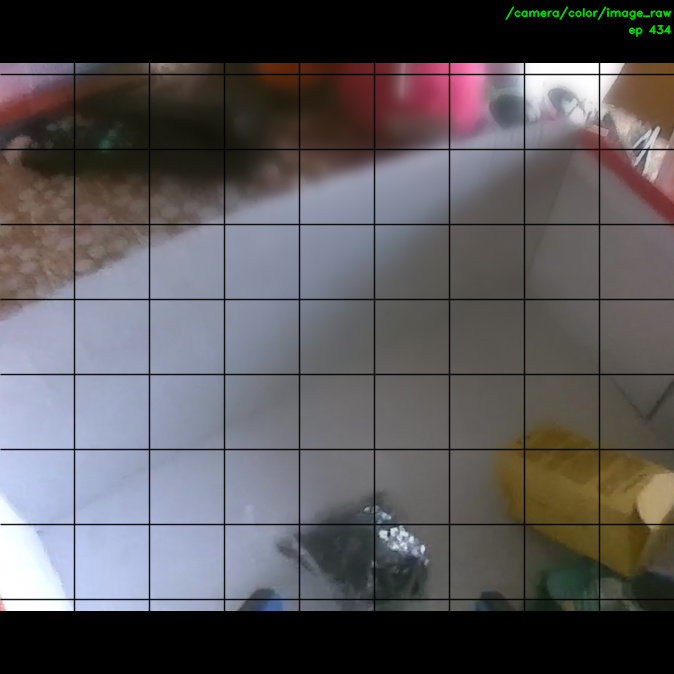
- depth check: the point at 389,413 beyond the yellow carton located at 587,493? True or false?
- True
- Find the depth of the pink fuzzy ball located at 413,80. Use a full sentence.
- The pink fuzzy ball located at 413,80 sits 392 mm from the camera.
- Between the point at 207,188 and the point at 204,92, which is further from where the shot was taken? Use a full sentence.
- In terms of distance to the camera, between the point at 204,92 and the point at 207,188 the larger belongs to the point at 204,92.
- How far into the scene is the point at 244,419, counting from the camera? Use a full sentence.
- The point at 244,419 has a depth from the camera of 289 mm.
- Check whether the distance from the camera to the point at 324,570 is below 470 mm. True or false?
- True
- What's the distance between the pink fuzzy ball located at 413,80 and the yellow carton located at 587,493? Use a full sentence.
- Measured in 3D, the distance from the pink fuzzy ball located at 413,80 to the yellow carton located at 587,493 is 287 mm.
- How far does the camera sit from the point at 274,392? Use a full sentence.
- The estimated depth of the point at 274,392 from the camera is 288 mm.
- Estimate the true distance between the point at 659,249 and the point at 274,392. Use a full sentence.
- As the crow flies, the point at 659,249 to the point at 274,392 is 183 mm.
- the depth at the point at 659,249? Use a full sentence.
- Looking through the camera, the point at 659,249 is about 258 mm away.
